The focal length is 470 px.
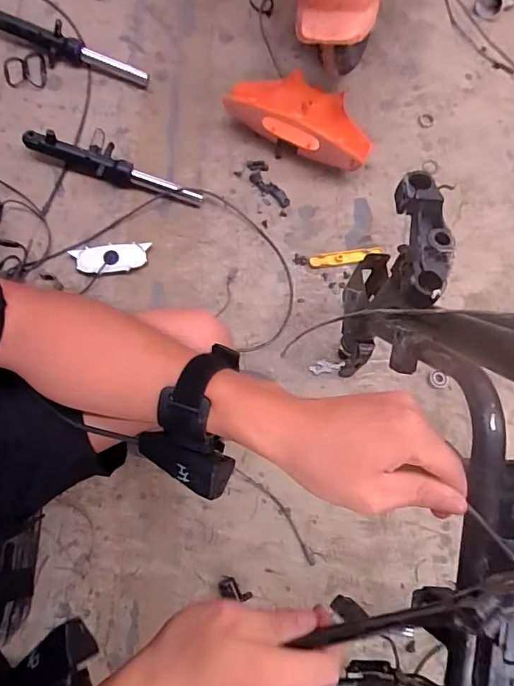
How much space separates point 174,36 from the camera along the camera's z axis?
1049 millimetres

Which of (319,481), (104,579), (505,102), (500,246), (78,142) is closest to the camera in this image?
(319,481)

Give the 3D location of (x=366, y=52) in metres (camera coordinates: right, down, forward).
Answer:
(0.240, -0.654, 1.097)

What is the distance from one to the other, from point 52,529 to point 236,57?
1028 millimetres

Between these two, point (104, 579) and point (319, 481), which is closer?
point (319, 481)

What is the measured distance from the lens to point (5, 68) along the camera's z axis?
3.046 feet

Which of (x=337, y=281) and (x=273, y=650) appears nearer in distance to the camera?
(x=273, y=650)

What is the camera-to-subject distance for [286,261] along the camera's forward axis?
0.921 meters

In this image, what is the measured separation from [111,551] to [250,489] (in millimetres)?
254

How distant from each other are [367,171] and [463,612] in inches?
35.45

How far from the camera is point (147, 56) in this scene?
3.318ft

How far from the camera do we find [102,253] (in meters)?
0.857

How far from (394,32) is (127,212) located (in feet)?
2.520

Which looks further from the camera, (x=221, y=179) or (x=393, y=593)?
(x=221, y=179)

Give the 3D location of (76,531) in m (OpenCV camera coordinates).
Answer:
(-0.302, 0.314, 0.746)

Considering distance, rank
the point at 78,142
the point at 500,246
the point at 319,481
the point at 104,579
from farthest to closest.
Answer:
the point at 500,246 → the point at 78,142 → the point at 104,579 → the point at 319,481

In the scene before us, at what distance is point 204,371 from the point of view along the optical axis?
31.5 centimetres

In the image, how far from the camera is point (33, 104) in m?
0.920

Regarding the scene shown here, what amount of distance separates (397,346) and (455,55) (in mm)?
1023

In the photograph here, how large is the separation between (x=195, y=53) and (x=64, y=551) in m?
1.043

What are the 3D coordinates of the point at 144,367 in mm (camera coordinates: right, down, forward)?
(-79, 17, 317)

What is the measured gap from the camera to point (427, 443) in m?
0.276

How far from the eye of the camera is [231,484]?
80.3cm
